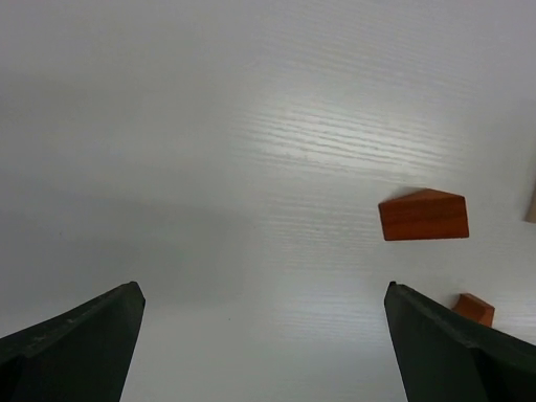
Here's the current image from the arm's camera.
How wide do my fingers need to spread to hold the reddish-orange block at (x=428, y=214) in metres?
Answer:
0.034
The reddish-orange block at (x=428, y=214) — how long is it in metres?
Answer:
0.058
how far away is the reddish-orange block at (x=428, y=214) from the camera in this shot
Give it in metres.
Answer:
0.281
